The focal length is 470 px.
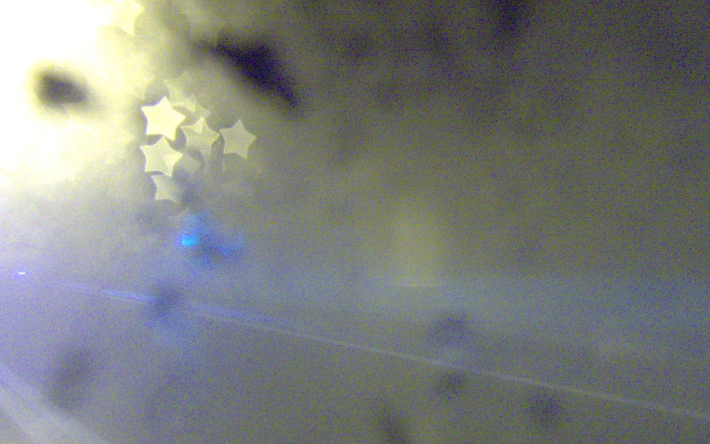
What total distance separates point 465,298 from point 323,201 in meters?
3.68

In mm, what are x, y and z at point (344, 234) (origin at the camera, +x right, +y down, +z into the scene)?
(-185, 231, 9037)

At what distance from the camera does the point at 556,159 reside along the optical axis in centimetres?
619

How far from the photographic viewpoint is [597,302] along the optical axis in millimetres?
5687

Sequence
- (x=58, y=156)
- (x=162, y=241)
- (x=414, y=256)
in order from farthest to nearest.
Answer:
(x=58, y=156) > (x=162, y=241) > (x=414, y=256)

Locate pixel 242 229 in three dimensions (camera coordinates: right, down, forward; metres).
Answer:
(-2.69, 0.17, 11.40)

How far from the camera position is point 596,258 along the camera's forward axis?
19.0ft

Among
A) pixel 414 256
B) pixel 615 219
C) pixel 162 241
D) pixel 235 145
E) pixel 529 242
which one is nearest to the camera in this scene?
pixel 615 219

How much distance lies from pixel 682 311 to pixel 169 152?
12495mm

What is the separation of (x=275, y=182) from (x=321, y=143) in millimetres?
1711

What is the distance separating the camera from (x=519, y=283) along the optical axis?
6454 millimetres

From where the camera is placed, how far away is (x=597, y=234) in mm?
5810

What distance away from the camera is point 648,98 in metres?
5.42

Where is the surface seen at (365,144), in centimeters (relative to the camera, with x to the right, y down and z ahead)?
(20, -136, 852)

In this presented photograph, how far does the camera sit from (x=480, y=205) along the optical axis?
22.9ft

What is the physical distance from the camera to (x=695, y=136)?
5.13 metres

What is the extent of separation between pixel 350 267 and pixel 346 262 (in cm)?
17

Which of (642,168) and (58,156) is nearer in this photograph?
(642,168)

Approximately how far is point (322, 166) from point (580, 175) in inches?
195

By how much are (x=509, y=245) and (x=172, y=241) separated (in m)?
10.5

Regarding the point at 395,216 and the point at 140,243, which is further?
the point at 140,243

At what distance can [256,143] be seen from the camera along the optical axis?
10.7 m

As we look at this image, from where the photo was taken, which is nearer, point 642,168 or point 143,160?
point 642,168
